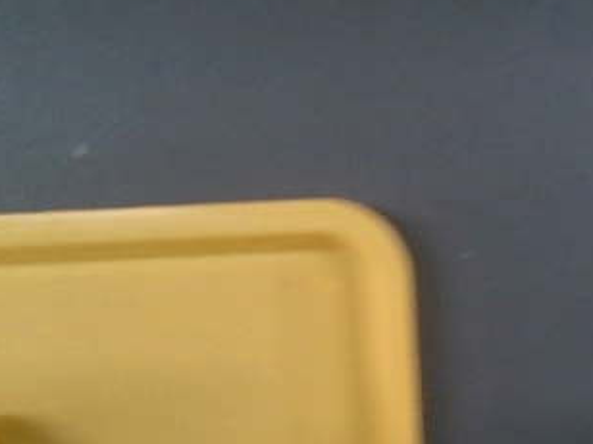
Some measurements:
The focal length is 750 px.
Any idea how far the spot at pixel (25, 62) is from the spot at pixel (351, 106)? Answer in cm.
about 14.7 cm
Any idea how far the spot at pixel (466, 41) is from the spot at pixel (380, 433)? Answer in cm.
about 18.3 cm
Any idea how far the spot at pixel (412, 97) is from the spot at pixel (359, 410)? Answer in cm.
about 15.0 cm
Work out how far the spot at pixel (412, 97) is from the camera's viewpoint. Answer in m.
about 0.343 m
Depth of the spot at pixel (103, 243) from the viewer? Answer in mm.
about 346 mm
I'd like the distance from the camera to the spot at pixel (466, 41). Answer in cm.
about 33.9 cm
